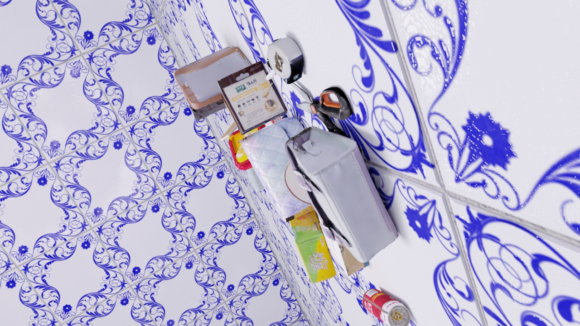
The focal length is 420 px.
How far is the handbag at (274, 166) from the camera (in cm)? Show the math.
Opposite edges: (267, 126), (309, 206)
Actual span parallel to the image plane: about 19.1 cm
Span in the image = sqrt((309 - 267)^2 + (206 - 126)^2) = 90 px
Distance = focal length * actual span / span in the image = 420 * 19.1 / 90 = 89.1 cm
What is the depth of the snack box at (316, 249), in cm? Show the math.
Opposite edges: (300, 211), (323, 280)
Actual span parallel to the image plane: about 18.9 cm
Span in the image = sqrt((323 - 300)^2 + (280 - 211)^2) = 73 px
Distance = focal length * actual span / span in the image = 420 * 18.9 / 73 = 108.7 cm
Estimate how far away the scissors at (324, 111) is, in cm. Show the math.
Opposite edges: (297, 106), (351, 106)
Actual span parallel to the image plane: about 9.3 cm
Span in the image = 351 - 297 = 54 px
Distance = focal length * actual span / span in the image = 420 * 9.3 / 54 = 72.3 cm
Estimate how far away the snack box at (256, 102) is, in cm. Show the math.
Opposite edges: (237, 71), (264, 124)
Actual span parallel to the image plane: about 13.2 cm
Span in the image = sqrt((264 - 237)^2 + (124 - 71)^2) = 59 px
Distance = focal length * actual span / span in the image = 420 * 13.2 / 59 = 94.0 cm
